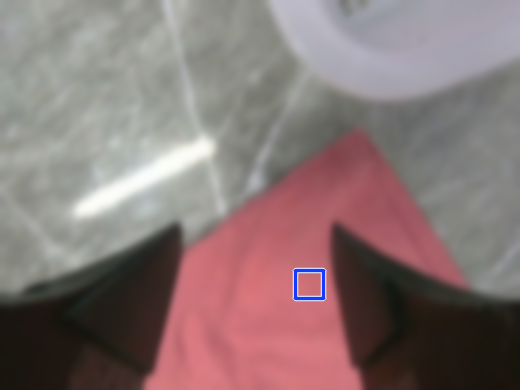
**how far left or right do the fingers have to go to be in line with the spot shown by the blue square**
It comes to 3.5 cm to the right.

